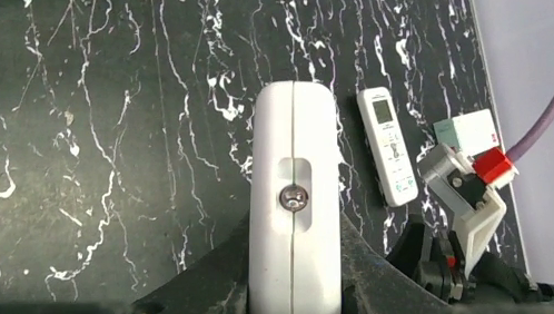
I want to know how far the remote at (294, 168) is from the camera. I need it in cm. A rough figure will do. 9 centimetres
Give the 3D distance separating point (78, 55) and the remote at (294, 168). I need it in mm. 297 millimetres
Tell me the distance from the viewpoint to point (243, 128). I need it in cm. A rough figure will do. 42 centimetres
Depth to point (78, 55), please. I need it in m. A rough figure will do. 0.34 metres
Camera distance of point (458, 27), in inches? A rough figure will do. 29 inches
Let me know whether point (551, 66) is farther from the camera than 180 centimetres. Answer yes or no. no
